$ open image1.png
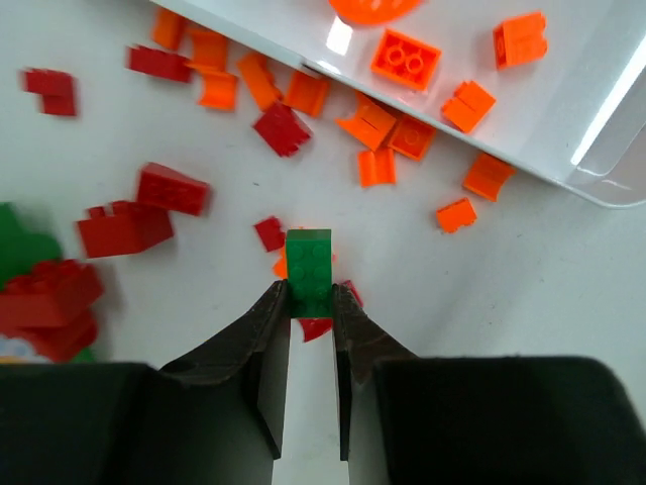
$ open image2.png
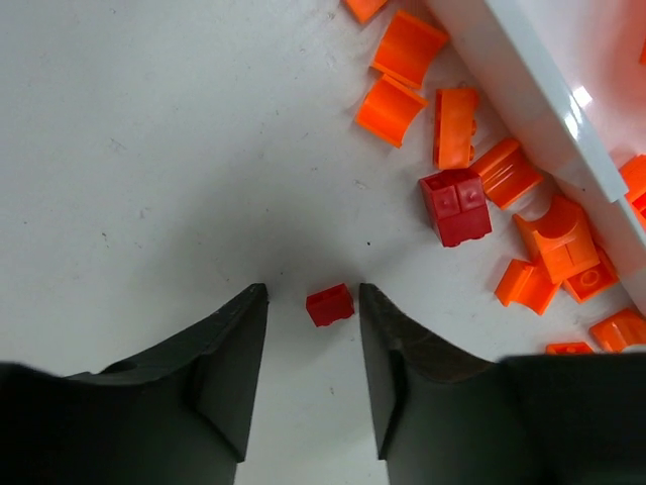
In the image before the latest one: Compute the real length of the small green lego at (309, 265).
32 millimetres
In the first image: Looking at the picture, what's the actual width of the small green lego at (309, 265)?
15 millimetres
